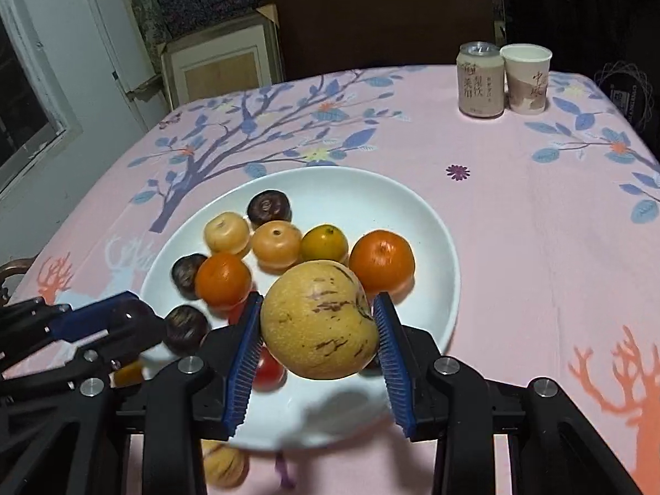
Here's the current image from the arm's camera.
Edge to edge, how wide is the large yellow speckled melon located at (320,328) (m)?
0.035 meters
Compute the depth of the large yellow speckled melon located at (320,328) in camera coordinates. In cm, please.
9.6 centimeters
